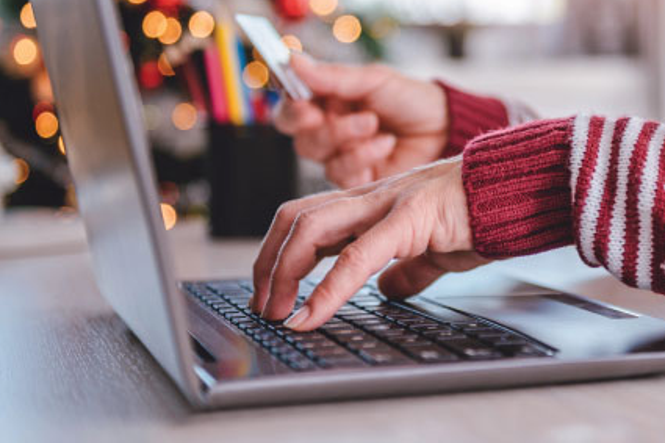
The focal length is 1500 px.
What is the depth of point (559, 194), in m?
0.791
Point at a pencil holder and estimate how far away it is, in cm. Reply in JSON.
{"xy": [248, 179], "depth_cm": 129.5}
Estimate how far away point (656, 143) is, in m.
0.769
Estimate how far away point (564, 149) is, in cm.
78.8
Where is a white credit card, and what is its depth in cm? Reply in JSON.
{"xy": [274, 54], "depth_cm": 106.0}
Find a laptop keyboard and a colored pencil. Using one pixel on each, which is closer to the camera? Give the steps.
Laptop keyboard: pixel (365, 332), depth: about 73.5 cm
Colored pencil: pixel (230, 74), depth: about 135.2 cm
Comparison: 73.5 < 135.2
Answer: laptop keyboard
